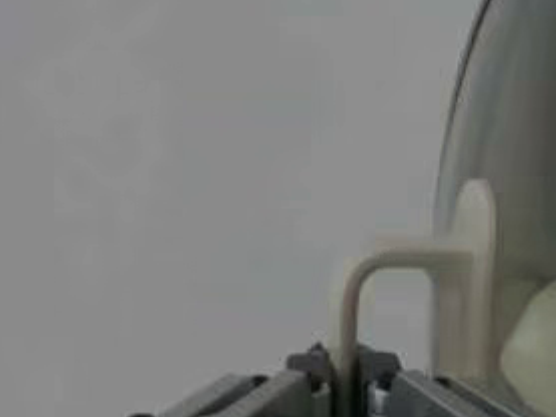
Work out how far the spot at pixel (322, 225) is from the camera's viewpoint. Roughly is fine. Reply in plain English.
It's roughly 50 cm from the lens.
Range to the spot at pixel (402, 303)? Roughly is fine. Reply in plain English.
Around 51 cm.
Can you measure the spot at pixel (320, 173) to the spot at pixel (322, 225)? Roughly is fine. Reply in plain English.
approx 4 cm
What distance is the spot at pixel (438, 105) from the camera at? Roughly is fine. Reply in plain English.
Estimated at 50 cm.
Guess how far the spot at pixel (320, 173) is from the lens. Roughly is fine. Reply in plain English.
I'd say 50 cm.
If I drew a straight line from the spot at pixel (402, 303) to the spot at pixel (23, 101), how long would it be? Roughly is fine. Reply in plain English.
The distance is about 32 cm.
